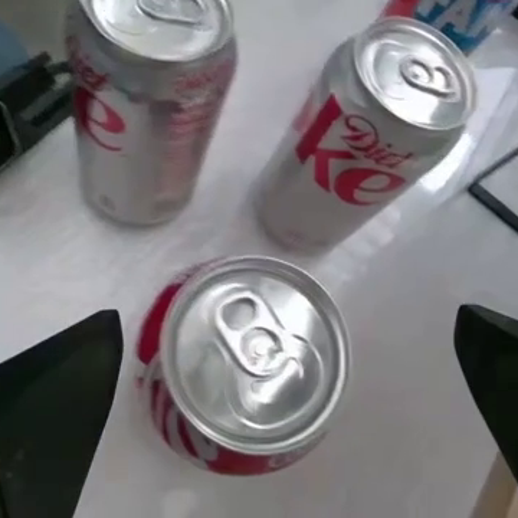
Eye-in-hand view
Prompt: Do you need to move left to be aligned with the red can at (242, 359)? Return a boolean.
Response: True

